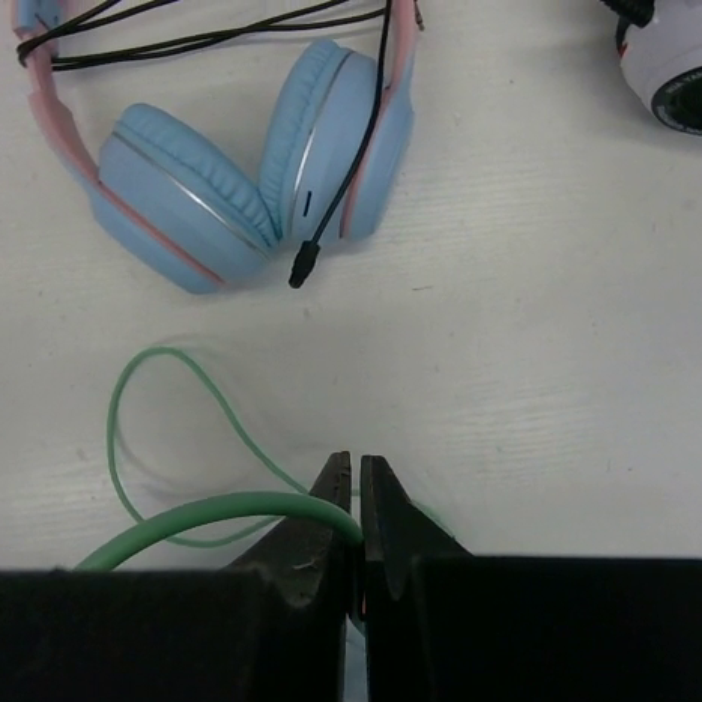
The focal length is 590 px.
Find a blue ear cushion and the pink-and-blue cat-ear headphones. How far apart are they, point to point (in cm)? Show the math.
Blue ear cushion: at (307, 86), depth ≈ 22.7 cm
Pink-and-blue cat-ear headphones: at (166, 191), depth ≈ 22.6 cm
Difference in the image plane ≈ 6.8 cm
Depth difference = 22.7 − 22.6 = 0.1 cm
Straight-line distance = √(difference in the image plane² + depth difference²) = √(6.8² + 0.1²) = 6.8 cm
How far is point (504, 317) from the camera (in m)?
0.316
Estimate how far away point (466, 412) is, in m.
0.323
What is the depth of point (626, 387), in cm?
32.5
